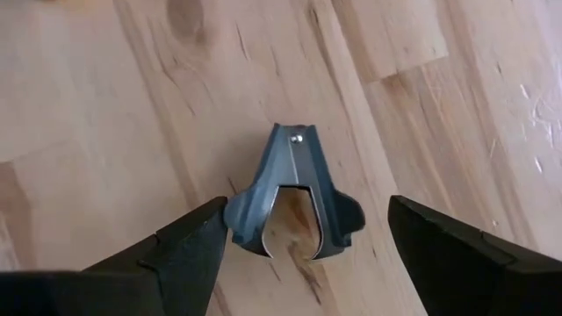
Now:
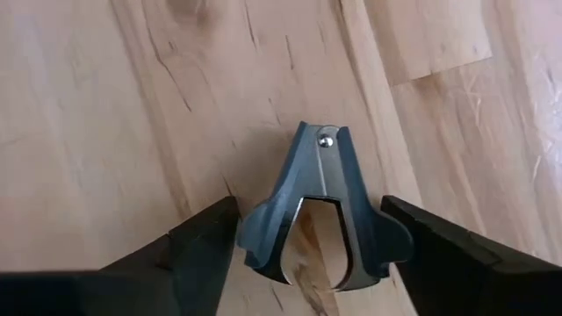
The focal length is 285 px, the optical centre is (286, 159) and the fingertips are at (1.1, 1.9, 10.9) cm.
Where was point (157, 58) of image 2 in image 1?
[164, 72]
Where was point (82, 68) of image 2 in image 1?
[102, 85]
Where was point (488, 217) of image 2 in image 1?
[452, 192]
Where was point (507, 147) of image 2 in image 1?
[466, 132]
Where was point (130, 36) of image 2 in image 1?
[141, 55]
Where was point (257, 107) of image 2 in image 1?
[249, 108]
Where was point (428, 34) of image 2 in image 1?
[393, 39]
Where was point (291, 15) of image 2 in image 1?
[274, 29]
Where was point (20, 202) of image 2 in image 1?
[57, 197]
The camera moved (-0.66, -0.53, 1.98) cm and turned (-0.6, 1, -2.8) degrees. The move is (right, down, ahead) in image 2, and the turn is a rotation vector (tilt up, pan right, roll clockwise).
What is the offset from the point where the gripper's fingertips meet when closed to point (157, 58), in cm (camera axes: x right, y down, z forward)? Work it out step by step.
In image 1: (164, 72)
Lens distortion: small
With the camera's turn undone = (164, 72) rotated by (0.6, -1, 2.8) degrees = (162, 62)
Parallax in x = 162 - 157 = 5 px, too small to triangulate
Depth by eye ≈ 11.1 cm
Right of the camera = (x - centre x) × depth / focal length = (157 - 286) × 11.1 / 285 = -5.0 cm
Down from the camera = (y - centre y) × depth / focal length = (58 - 159) × 11.1 / 285 = -3.9 cm
Offset = (right, down, depth) - fingertips = (-5.0, -3.9, 11.1) - (1.1, 1.9, 10.9) = (-6.1, -5.8, 0.2) cm
Would closing now pinch that exact spot? no
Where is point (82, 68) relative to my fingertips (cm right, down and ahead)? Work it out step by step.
In image 1: (102, 85)
Lens distortion: small
With the camera's turn undone = (102, 85) rotated by (0.6, -1, 2.8) degrees = (98, 72)
Parallax in x = 98 - 82 = 16 px
Pixels from centre = 98 - 286 = -188 px
Depth = (focal length × move right - pixels from centre × move ahead) / parallax = (285 × (-0.66) - (-188) × 1.98) / 16 = (-188.1 - (-372.24)) / 16 = 184.14 / 16 = 11.5 cm
Right of the camera ≈ -8.4 cm
Down from the camera ≈ -3.7 cm
Offset = (right, down, depth) - fingertips = (-8.4, -3.7, 11.5) - (1.1, 1.9, 10.9) = (-9.5, -5.6, 0.6) cm
Would closing now pinch that exact spot? no
